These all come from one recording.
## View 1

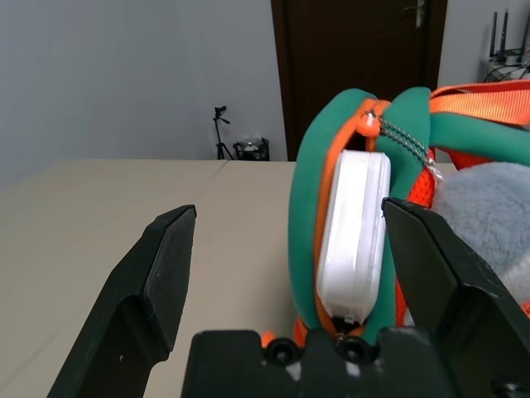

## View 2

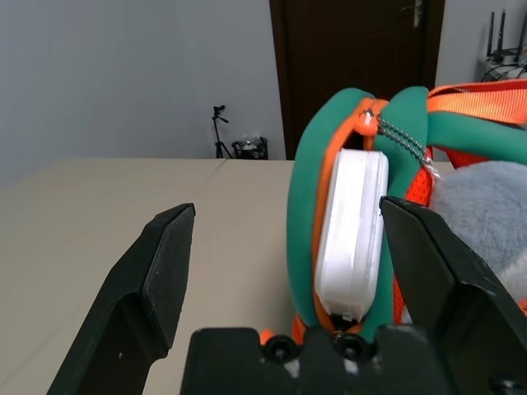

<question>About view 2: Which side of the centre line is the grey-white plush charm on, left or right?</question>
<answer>Right</answer>
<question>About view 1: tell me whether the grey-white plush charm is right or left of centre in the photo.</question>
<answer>Right</answer>
